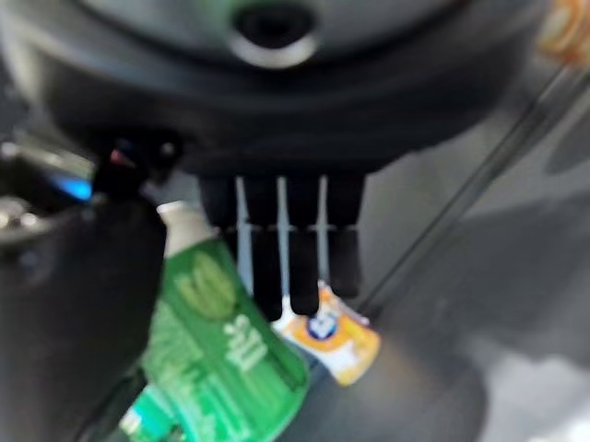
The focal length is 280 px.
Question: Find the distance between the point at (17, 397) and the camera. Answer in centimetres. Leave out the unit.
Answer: 5.1

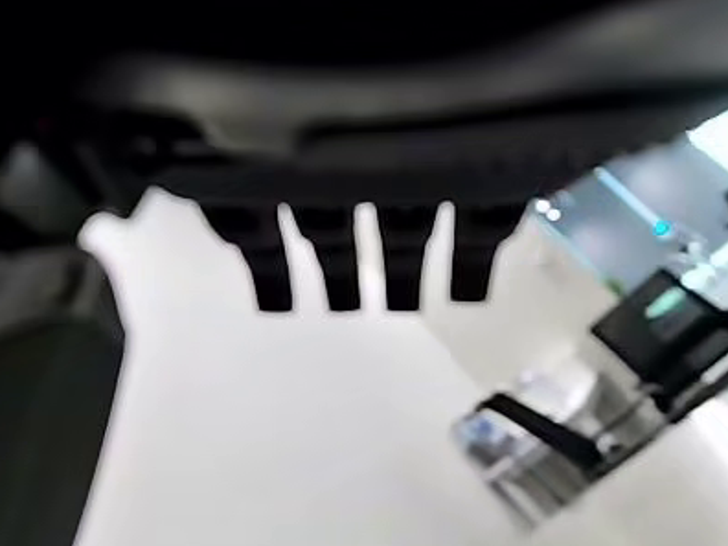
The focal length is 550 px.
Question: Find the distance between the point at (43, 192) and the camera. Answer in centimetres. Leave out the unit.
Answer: 6.4

